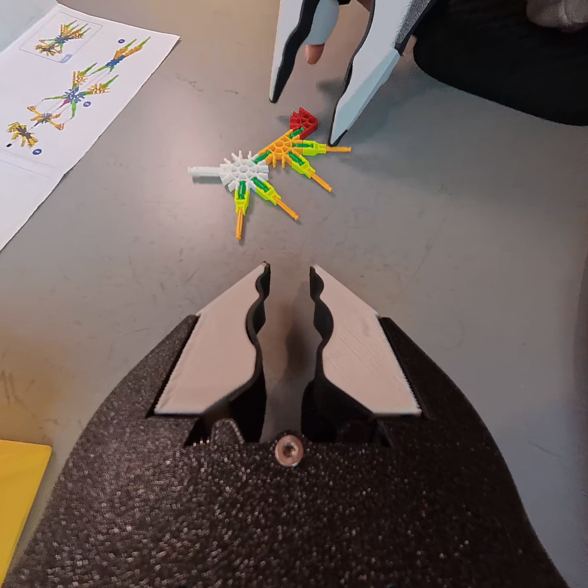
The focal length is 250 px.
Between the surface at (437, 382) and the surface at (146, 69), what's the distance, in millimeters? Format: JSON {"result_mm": 345}
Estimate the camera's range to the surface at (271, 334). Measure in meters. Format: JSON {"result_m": 0.158}
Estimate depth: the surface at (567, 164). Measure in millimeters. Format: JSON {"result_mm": 202}
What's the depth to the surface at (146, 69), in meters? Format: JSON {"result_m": 0.237}
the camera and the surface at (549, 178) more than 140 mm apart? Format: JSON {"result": true}
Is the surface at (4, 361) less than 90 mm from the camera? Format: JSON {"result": false}
